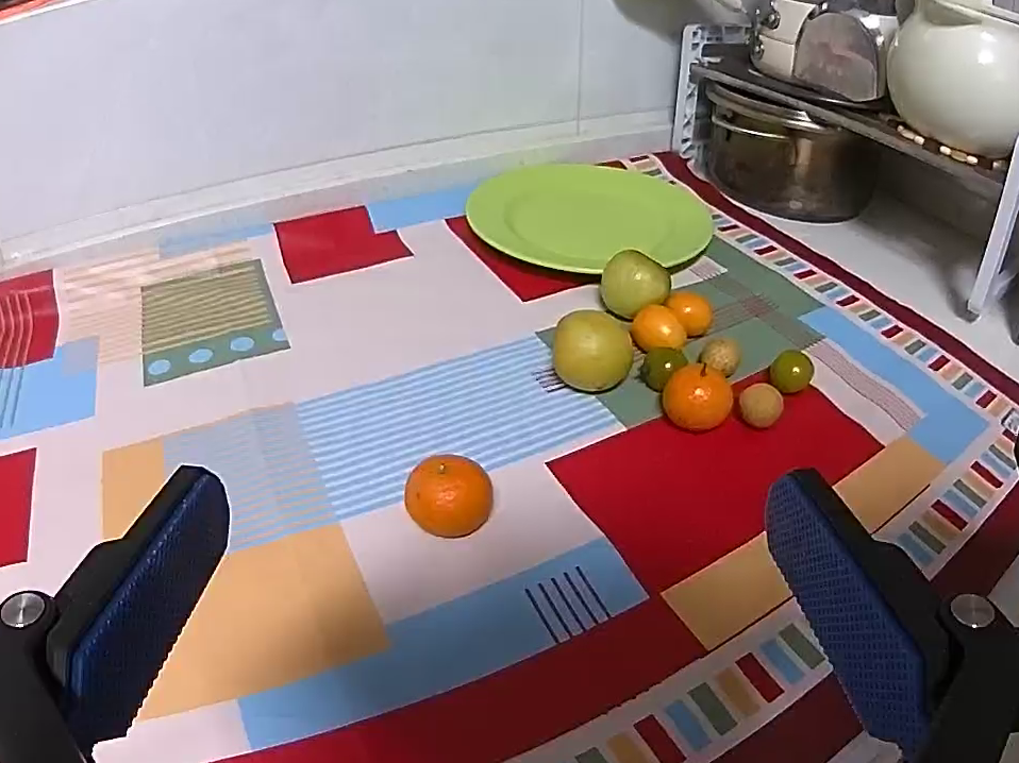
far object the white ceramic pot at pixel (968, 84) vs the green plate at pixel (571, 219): The green plate.
